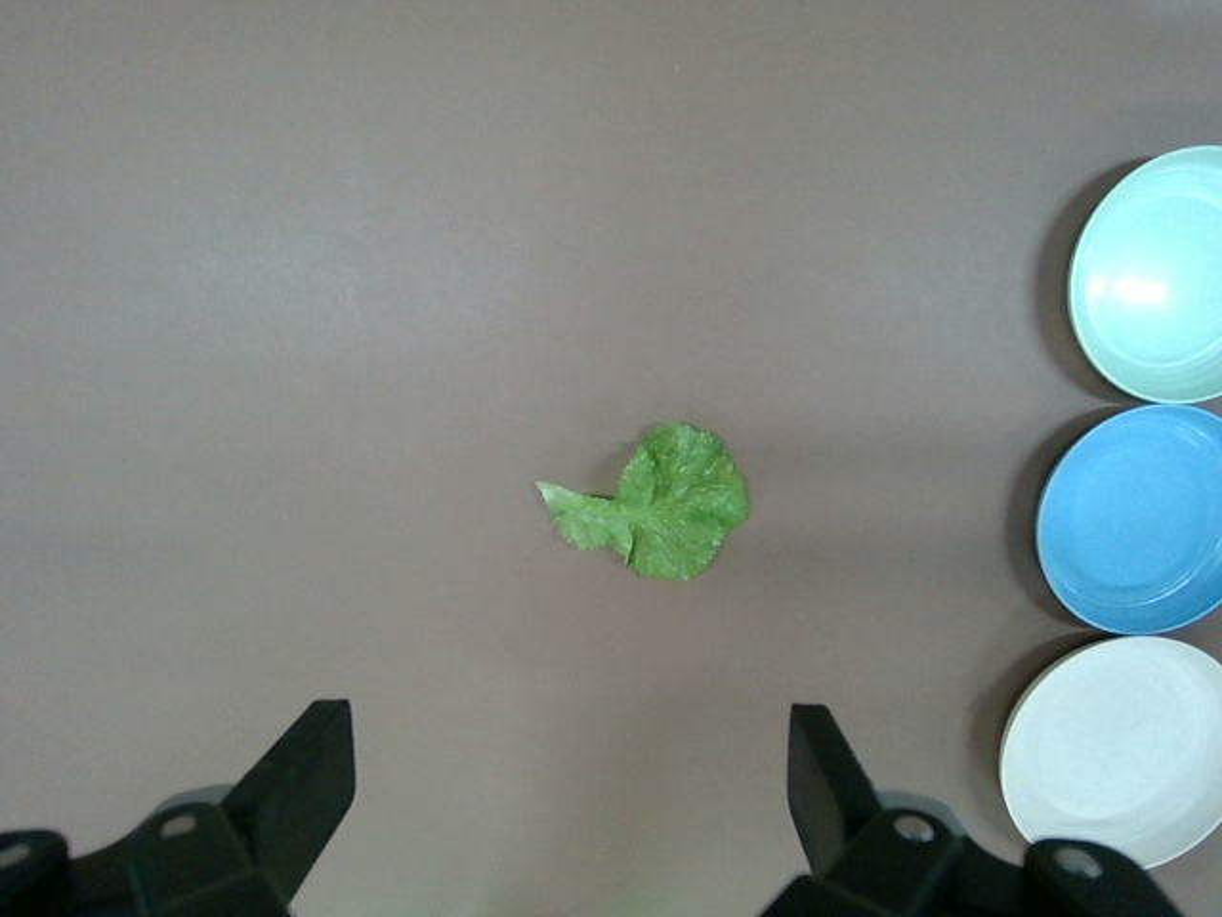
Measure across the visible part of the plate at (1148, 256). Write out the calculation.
Real size ≈ 18.4 cm
Edges: (1145, 163), (1145, 400)
Size in the image = 400 - 163 = 237 px
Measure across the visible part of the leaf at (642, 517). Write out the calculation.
Real size ≈ 14.2 cm
Edges: (580, 547), (737, 472)
Size in the image = √((737 - 580)² + (547 - 472)²) = 174 px
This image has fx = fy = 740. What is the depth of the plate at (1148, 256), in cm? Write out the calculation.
Distance = focal length · real size / size in the image = 740 · 18.4 / 237 = 57.5 cm
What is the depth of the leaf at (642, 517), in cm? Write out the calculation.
Distance = focal length · real size / size in the image = 740 · 14.2 / 174 = 60.4 cm
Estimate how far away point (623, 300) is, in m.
0.587
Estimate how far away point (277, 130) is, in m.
0.555
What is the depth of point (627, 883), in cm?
66.9
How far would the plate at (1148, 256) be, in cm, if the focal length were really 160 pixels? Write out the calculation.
Distance = focal length · real size / size in the image = 160 · 18.4 / 237 = 12.4 cm
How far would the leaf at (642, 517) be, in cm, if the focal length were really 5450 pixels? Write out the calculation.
Distance = focal length · real size / size in the image = 5450 · 14.2 / 174 = 444.8 cm
